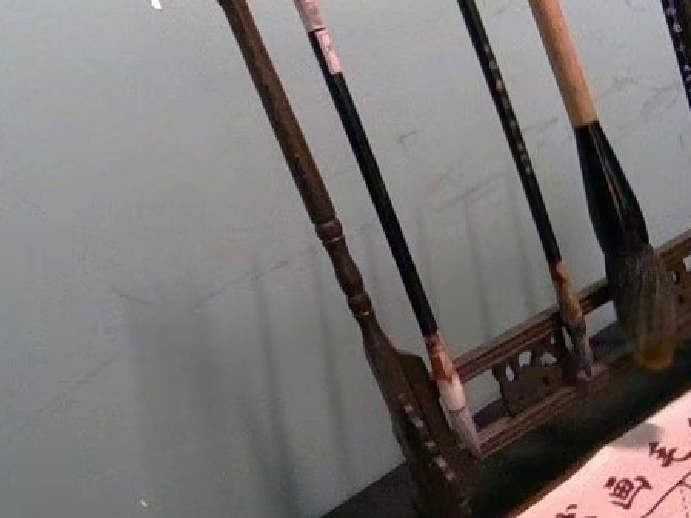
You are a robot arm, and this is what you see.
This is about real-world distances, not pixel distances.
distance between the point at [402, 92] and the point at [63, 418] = 28.1 centimetres
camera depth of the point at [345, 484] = 36.6 centimetres
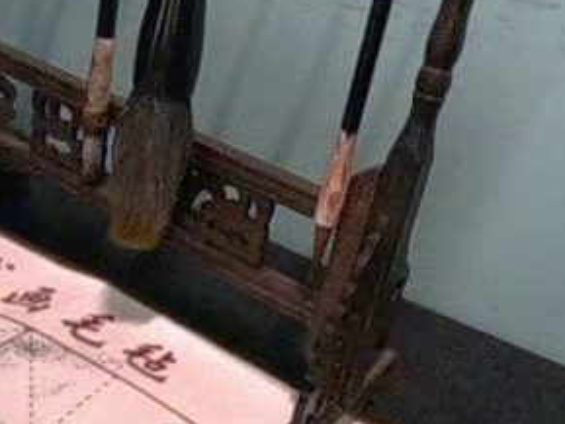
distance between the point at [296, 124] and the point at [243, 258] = 13.8 centimetres
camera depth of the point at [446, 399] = 37.0 centimetres
